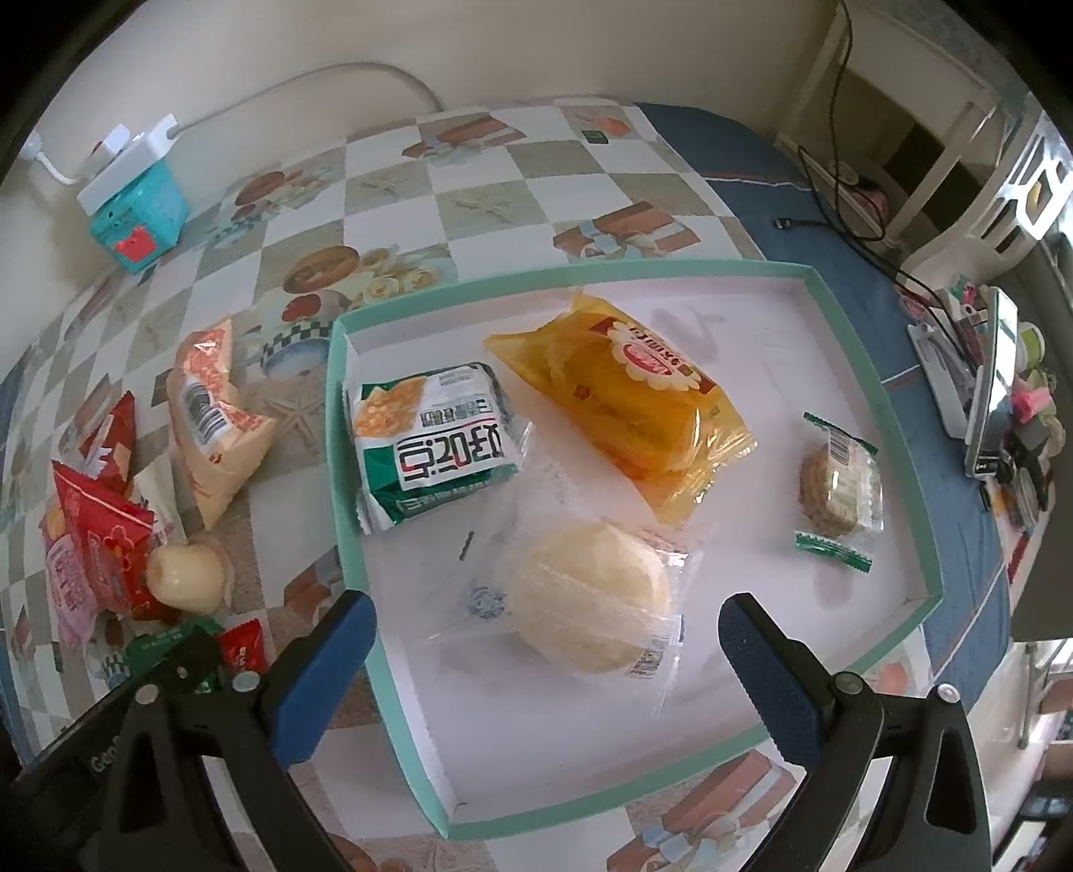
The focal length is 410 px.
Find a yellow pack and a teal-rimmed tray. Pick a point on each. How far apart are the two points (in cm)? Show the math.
Yellow pack: at (623, 402), depth ~ 15.0 cm
Teal-rimmed tray: at (339, 447), depth ~ 15.0 cm
Gap in the image plane ~ 11.2 cm
Depth gap = 15.0 - 15.0 = 0.0 cm
Straight-line distance = sqrt(gap in the image plane**2 + depth gap**2) = sqrt(11.2**2 + 0.0**2) = 11.2 cm
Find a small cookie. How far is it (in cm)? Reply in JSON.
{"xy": [837, 490], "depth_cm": 16.6}
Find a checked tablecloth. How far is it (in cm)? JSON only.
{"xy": [469, 195], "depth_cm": 23.4}
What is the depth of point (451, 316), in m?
0.19
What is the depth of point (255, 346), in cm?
19.0
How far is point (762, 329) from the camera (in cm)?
21.7
